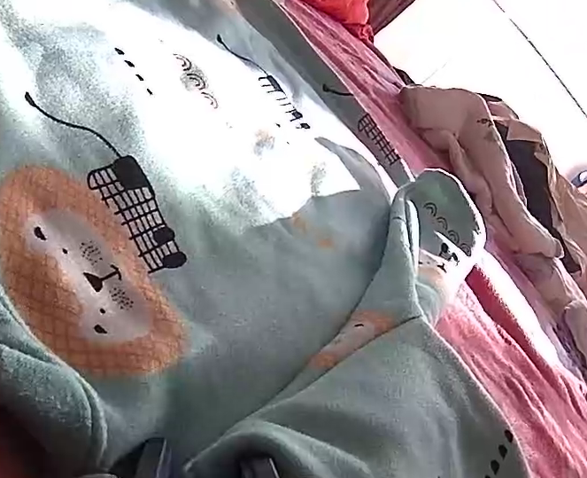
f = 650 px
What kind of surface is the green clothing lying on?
A pink, fuzzy blanket
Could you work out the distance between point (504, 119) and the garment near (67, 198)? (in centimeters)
111.7 cm
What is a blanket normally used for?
Keeping warm, especially in bed
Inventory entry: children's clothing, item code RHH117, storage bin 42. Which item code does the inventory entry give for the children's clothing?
RHH117
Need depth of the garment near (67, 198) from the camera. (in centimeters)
17.8 cm
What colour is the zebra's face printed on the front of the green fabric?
It's a lion's face, not a zebra's; the face is pale with an orange mane.
